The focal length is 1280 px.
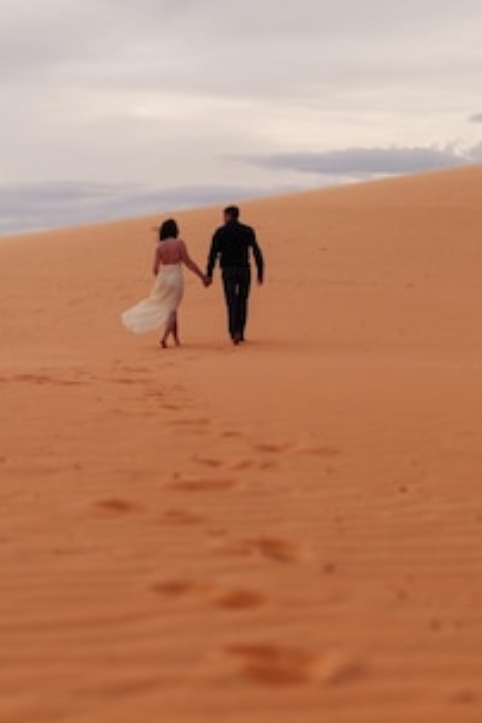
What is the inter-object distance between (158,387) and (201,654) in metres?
7.24

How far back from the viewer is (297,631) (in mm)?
4696

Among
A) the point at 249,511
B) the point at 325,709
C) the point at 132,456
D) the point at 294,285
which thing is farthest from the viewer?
the point at 294,285

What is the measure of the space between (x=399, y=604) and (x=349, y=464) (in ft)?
9.00

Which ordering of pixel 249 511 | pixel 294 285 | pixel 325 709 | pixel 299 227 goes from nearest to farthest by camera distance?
pixel 325 709 < pixel 249 511 < pixel 294 285 < pixel 299 227

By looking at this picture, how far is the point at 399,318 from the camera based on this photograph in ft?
63.5

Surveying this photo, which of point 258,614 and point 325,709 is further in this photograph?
point 258,614

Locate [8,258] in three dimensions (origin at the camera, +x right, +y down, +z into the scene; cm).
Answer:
(-513, -225, 2815)

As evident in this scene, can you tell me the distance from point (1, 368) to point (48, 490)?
23.3ft

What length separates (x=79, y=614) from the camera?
4821 mm

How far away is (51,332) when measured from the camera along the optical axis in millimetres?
20070

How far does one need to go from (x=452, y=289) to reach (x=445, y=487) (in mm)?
14200

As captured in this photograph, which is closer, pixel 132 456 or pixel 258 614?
pixel 258 614

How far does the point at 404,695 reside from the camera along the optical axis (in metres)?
4.18

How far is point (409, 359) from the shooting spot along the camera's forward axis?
49.2 feet

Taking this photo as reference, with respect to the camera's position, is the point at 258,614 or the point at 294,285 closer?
the point at 258,614

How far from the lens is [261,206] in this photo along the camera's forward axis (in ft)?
98.1

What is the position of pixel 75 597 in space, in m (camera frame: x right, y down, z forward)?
(-0.63, 0.89, 5.01)

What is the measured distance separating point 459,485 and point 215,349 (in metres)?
8.62

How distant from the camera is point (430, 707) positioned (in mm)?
4108

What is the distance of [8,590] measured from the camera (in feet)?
16.6

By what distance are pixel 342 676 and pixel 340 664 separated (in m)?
0.10

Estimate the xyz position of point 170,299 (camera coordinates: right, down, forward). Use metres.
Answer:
(-0.88, -0.77, 15.98)
